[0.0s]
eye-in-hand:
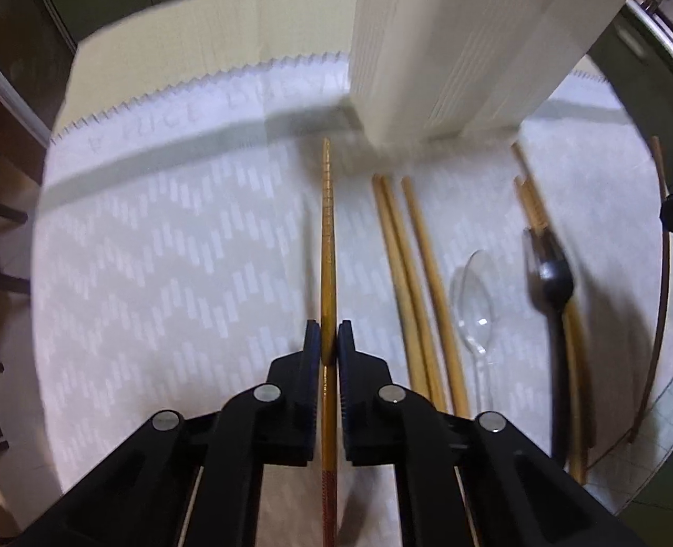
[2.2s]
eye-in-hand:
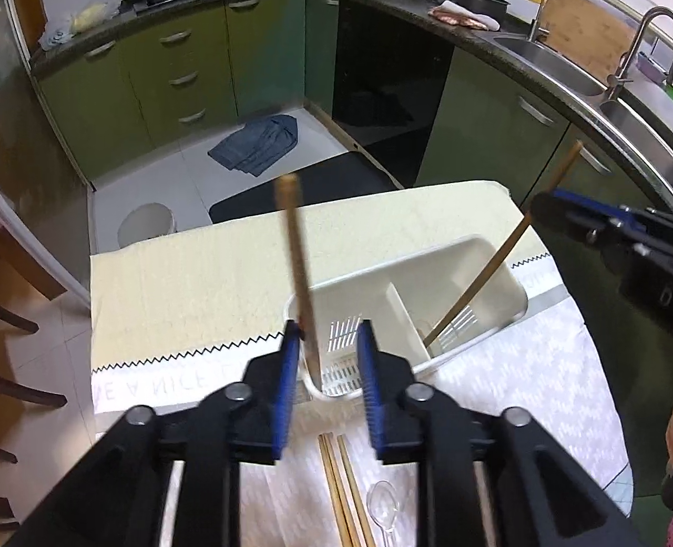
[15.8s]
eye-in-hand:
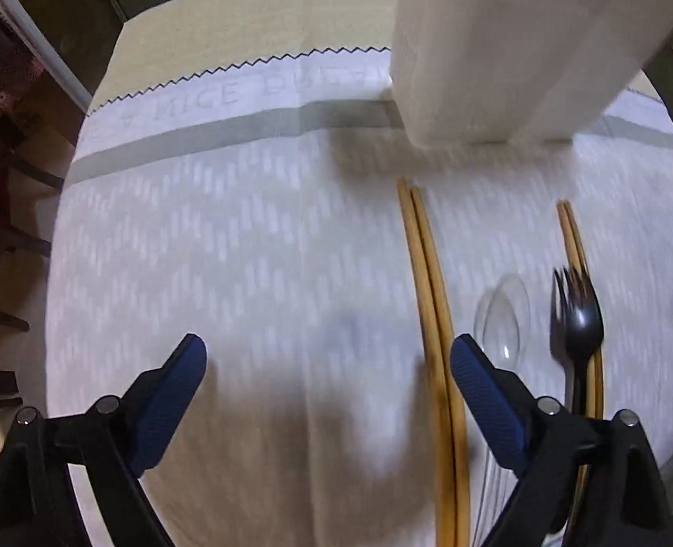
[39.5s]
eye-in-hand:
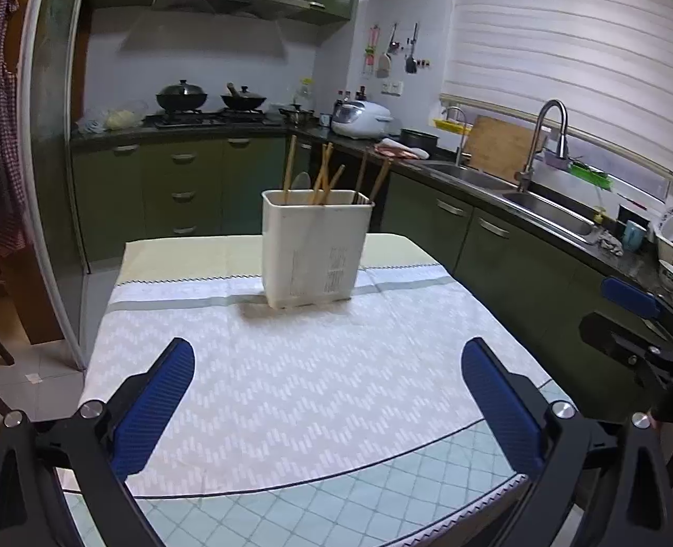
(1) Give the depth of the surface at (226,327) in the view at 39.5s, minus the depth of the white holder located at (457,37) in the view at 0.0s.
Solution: 30.5 centimeters.
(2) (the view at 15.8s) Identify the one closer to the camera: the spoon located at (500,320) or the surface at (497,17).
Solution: The surface at (497,17).
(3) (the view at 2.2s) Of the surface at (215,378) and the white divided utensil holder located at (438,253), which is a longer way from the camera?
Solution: The surface at (215,378).
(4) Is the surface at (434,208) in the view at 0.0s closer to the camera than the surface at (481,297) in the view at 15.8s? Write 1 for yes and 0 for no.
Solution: 0
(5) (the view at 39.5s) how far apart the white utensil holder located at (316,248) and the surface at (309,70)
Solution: Around 235.0 centimeters.
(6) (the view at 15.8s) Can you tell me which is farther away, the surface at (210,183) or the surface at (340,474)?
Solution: The surface at (210,183).
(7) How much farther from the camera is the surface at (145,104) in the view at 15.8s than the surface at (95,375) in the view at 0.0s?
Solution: 4.2 centimeters.
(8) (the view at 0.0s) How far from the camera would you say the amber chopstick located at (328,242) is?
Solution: Around 13.9 centimeters.
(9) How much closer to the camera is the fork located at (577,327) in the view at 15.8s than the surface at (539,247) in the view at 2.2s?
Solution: 26.9 centimeters.
